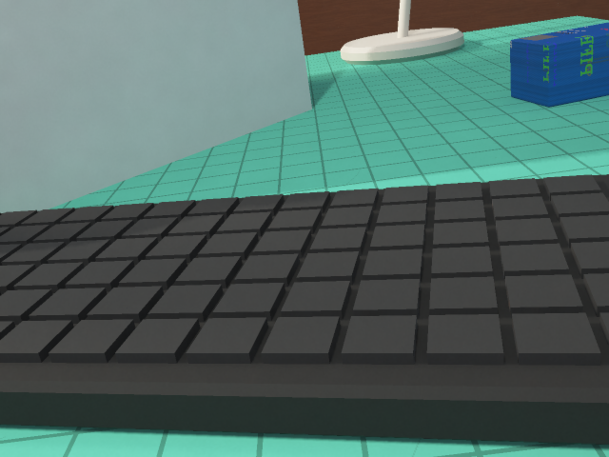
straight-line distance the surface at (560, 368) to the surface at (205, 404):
3.1 in.
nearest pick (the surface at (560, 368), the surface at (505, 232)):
The surface at (560, 368).
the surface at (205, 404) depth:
5.6 in.
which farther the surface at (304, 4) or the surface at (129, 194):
The surface at (304, 4).
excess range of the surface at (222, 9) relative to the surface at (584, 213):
8.3 in.
